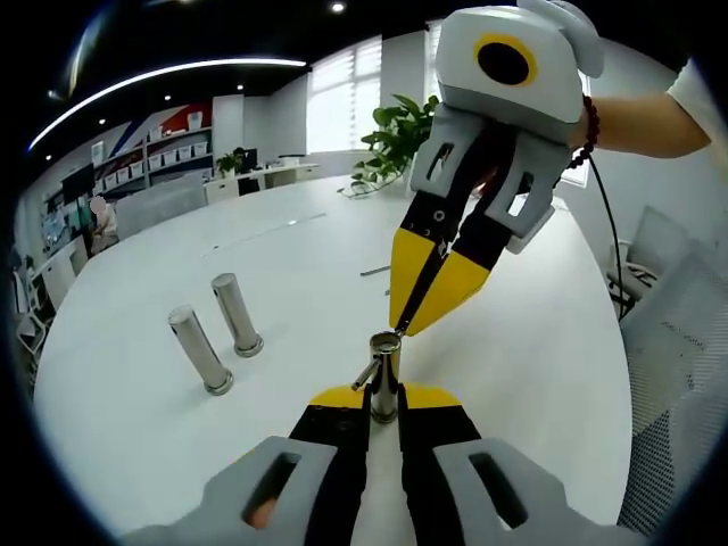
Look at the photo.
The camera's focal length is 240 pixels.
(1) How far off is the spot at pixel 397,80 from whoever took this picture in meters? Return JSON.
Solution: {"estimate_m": 2.19}
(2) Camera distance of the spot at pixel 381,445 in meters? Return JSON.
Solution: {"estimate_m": 0.11}
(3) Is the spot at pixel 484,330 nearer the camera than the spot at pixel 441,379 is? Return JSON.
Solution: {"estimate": false}
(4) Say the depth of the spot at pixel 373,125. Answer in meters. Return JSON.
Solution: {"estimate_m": 2.80}
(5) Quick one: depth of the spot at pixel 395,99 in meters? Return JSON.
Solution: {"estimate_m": 2.33}
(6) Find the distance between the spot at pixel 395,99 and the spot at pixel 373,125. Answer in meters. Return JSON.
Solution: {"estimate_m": 0.55}
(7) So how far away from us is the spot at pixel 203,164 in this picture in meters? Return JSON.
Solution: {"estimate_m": 3.56}
